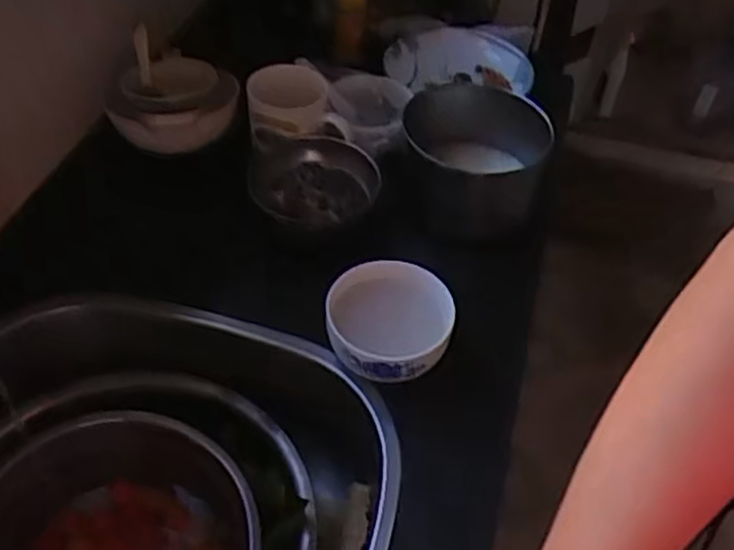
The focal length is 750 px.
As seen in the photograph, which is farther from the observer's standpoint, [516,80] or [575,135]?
[575,135]

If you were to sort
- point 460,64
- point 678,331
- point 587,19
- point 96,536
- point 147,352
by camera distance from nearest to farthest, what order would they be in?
point 678,331 < point 96,536 < point 147,352 < point 460,64 < point 587,19

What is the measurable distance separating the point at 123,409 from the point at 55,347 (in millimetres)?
105

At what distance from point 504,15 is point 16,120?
736 millimetres

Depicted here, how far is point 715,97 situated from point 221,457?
193.5 centimetres

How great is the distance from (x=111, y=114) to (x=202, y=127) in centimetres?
8.5

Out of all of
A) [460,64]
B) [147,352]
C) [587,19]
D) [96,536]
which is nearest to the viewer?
[96,536]

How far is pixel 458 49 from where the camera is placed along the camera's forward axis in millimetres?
884

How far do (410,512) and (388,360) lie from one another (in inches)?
4.49

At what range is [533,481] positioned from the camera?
145.4 cm

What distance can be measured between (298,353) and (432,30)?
1.564ft

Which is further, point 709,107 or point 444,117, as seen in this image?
point 709,107

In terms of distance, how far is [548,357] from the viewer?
4.633 feet

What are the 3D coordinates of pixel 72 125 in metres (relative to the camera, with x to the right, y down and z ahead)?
(-0.407, -0.207, 1.046)

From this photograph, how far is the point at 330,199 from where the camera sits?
0.695 meters

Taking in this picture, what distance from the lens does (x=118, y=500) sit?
2.072ft

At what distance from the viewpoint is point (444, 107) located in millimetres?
742

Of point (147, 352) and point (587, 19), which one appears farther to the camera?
point (587, 19)

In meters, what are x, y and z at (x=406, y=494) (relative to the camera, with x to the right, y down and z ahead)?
(0.029, 0.165, 0.568)

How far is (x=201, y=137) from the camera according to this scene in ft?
2.437

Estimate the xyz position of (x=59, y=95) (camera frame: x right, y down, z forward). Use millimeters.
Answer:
(-410, -240, 1006)

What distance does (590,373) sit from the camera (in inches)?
56.21

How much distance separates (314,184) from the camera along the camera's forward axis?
705 millimetres
